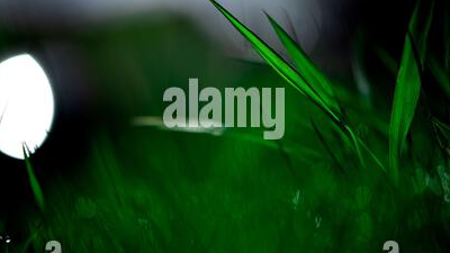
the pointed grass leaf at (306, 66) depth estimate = 28 centimetres
